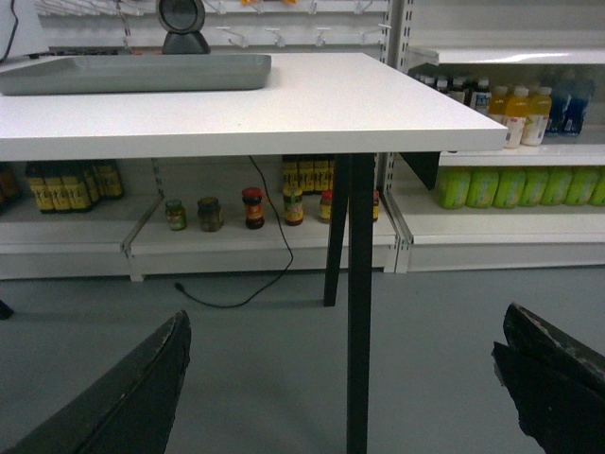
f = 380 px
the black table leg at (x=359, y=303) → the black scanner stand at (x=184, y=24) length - 0.67 meters
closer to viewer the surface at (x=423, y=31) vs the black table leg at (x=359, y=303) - The black table leg at (x=359, y=303)
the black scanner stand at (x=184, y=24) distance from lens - 0.78 meters
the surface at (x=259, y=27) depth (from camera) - 1.33 meters
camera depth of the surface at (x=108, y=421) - 0.06 meters
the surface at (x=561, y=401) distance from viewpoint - 0.08 meters
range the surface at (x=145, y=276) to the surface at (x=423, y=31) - 1.35 meters
